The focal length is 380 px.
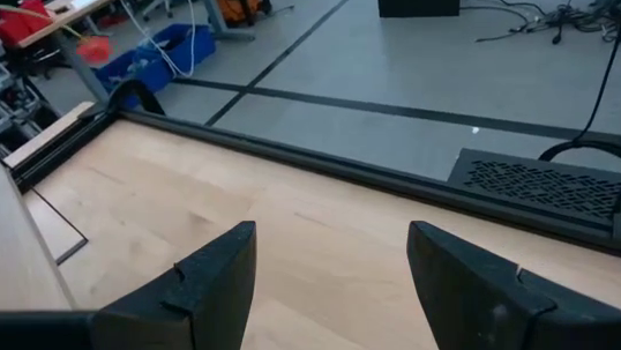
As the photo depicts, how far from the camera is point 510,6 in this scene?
2330 millimetres

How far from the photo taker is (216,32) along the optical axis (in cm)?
331.8

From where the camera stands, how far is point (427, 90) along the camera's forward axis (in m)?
1.952

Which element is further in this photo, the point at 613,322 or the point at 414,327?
the point at 414,327

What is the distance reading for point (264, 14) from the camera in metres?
3.434

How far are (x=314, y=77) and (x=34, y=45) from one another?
170.7cm

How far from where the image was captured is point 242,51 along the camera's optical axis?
2.998 m

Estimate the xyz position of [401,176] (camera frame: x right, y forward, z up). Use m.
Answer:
(0.096, 0.403, -0.001)

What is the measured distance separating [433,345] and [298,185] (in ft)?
0.763

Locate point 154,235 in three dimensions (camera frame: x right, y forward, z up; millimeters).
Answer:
(-199, 464, -76)

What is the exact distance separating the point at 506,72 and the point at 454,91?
0.911 feet

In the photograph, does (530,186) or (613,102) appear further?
(613,102)

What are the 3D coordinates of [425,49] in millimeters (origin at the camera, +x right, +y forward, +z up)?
(686, 2255, 755)

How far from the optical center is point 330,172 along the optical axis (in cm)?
45.4

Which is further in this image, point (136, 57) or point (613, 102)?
point (136, 57)

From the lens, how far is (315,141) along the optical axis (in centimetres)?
190.5

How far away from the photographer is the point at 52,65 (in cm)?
381.9

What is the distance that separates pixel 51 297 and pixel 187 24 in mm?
3419

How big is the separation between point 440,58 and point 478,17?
1.581ft

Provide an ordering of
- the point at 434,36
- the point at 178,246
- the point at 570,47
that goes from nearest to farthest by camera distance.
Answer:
the point at 178,246 < the point at 570,47 < the point at 434,36

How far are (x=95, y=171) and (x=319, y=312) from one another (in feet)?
1.564

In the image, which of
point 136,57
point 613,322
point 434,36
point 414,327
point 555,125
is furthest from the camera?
point 136,57

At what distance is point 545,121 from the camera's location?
157.9cm
